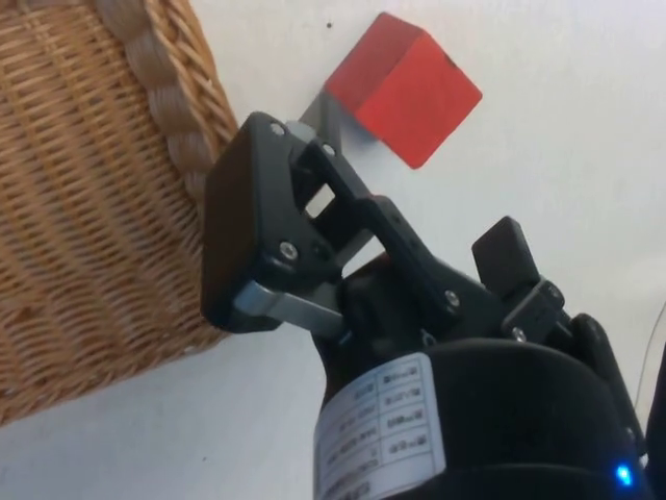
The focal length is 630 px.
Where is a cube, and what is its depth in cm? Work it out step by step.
Position in the image: (403, 90)
Edge pixels: (355, 45), (453, 129)
Span in the image = sqrt((453 - 355)**2 + (129 - 45)**2) = 129 px
Physical span ~ 6.6 cm
Distance from the camera = focal length * physical span / span in the image = 630 * 6.6 / 129 = 32.2 cm
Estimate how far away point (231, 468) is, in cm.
44.5
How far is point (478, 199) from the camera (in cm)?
39.8
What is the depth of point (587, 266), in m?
0.457
